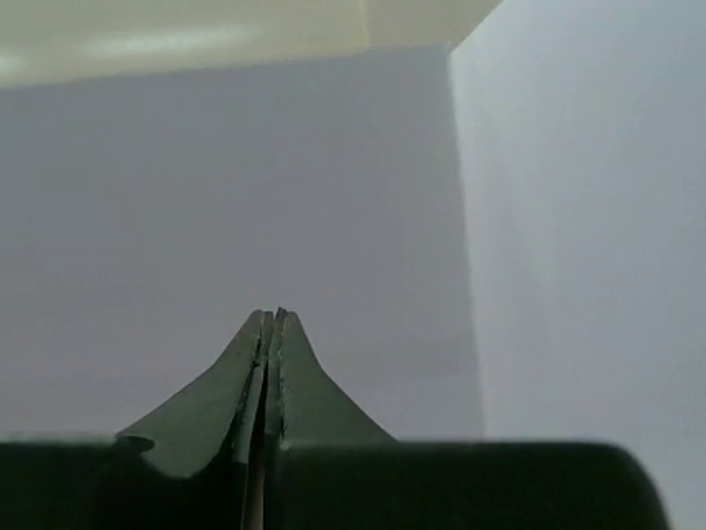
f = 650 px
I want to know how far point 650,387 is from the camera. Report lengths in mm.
480 millimetres
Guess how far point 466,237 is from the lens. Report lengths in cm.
85.5 centimetres
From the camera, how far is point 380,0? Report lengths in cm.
86.1 centimetres
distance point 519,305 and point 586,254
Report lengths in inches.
7.0 inches
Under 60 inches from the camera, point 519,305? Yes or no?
Yes
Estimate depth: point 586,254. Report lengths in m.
0.554 metres
